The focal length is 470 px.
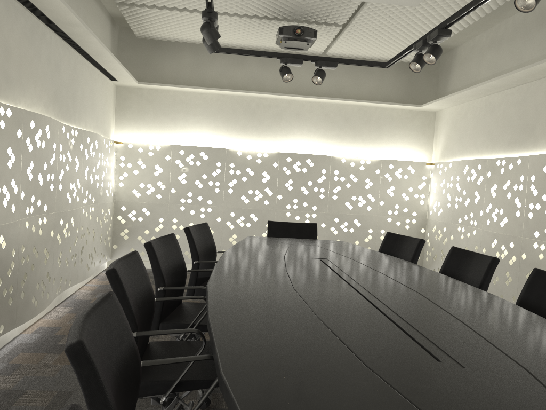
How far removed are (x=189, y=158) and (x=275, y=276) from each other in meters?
3.49

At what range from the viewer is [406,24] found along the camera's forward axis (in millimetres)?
4081

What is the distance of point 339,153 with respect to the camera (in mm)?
5534

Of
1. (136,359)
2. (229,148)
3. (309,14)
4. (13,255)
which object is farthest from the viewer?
(229,148)

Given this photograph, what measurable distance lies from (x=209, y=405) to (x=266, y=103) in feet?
12.6

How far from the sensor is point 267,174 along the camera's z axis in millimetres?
5329

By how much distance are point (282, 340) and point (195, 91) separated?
4.38 m

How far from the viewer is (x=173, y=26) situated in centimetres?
454

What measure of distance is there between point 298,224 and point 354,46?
209 centimetres

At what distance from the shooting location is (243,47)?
509 cm

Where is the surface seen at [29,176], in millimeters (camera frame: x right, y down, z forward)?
(-1575, -181, 3061)

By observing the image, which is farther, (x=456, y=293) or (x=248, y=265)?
(x=248, y=265)

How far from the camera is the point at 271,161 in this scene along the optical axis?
17.5 ft

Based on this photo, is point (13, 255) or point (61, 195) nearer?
point (13, 255)

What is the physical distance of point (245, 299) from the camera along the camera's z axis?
5.52 feet

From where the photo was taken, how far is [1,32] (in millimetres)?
2579

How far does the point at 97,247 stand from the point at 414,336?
386 cm

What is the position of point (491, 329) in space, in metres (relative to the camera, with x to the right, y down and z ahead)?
(0.69, 0.39, 1.50)

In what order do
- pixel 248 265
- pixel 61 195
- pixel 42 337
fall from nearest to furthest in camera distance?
pixel 248 265, pixel 42 337, pixel 61 195

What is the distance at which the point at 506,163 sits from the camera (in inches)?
160

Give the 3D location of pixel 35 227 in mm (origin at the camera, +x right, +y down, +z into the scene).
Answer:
(-1554, 148, 3093)

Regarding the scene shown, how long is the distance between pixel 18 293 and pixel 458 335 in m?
2.54

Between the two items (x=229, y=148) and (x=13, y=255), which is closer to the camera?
(x=13, y=255)
